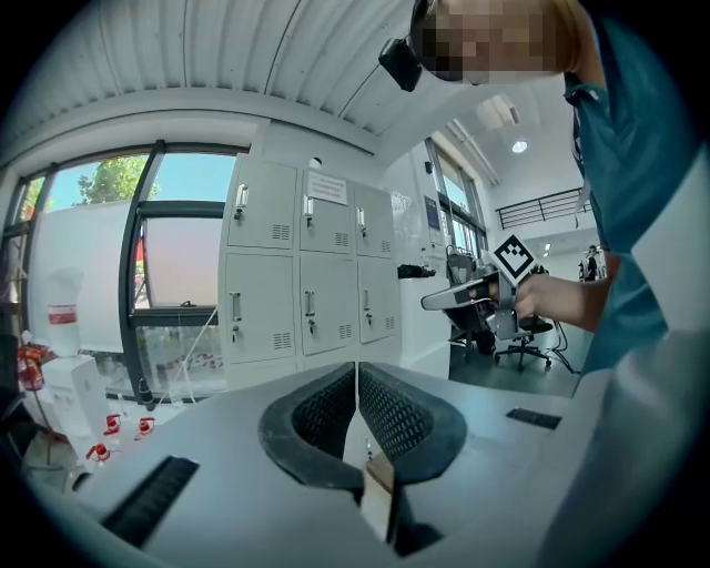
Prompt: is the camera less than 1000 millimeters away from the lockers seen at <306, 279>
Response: yes

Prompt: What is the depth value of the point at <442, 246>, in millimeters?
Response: 2161 millimeters

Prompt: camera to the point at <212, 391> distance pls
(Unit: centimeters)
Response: 101.7 centimeters

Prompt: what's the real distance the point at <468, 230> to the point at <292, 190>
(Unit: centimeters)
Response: 429.7 centimeters

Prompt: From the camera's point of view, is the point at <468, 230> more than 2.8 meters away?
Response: yes

